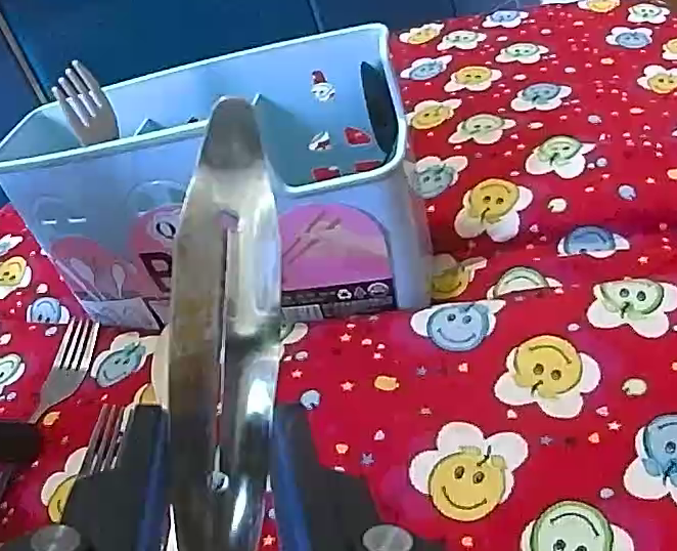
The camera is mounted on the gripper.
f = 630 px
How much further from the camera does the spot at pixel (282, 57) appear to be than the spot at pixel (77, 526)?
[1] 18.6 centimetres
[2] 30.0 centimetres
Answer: [1]
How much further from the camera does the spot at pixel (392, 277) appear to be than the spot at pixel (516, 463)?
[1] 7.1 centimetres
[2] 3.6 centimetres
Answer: [1]
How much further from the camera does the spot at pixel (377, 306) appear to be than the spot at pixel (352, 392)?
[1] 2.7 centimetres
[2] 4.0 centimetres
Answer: [2]
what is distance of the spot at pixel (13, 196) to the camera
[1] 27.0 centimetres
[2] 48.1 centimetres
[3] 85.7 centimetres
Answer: [1]
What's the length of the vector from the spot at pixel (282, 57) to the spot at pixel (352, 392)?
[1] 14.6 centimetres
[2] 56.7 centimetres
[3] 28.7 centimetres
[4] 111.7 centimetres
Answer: [1]
